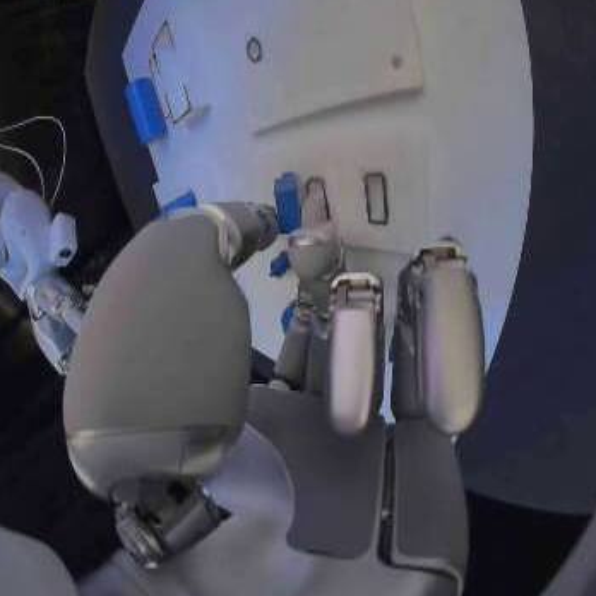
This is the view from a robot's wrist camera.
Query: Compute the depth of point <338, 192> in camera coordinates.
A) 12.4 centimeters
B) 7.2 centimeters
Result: A
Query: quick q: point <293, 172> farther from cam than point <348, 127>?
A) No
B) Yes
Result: B
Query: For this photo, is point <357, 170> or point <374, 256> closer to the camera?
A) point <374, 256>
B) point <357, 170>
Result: B
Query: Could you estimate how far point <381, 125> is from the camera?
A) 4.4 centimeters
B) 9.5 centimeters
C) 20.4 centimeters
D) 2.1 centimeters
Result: B
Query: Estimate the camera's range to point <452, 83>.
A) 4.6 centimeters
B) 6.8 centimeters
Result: B
